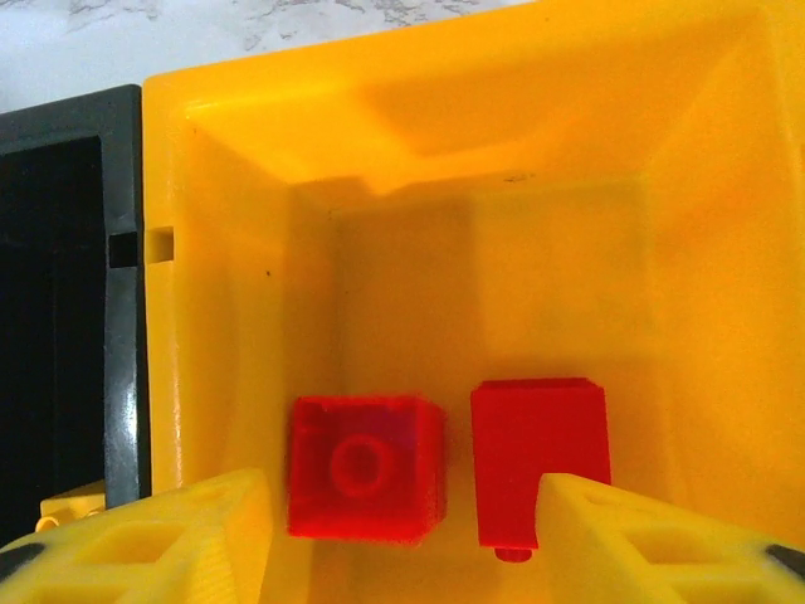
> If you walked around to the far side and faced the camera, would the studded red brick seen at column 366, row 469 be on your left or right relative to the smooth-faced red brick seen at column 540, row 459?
Right.
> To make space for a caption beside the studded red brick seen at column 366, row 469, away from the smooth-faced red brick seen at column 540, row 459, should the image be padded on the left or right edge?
Left.
